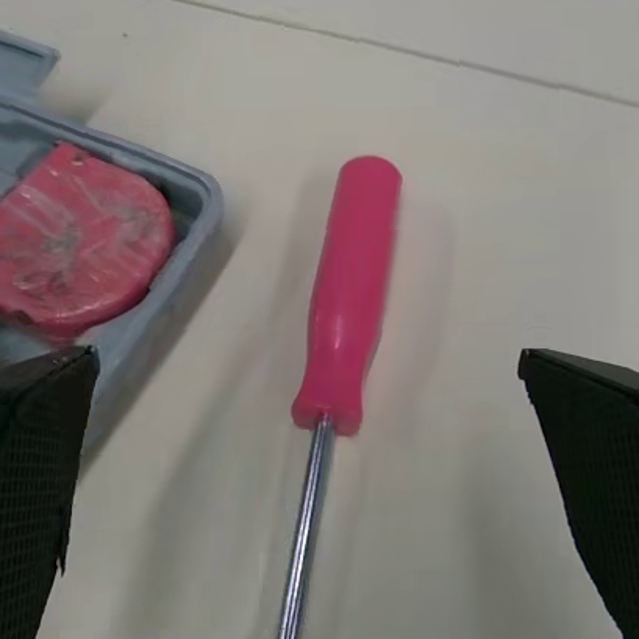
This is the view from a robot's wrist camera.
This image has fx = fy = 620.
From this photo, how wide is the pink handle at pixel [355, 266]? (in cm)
Around 2.0 cm, I'd say.
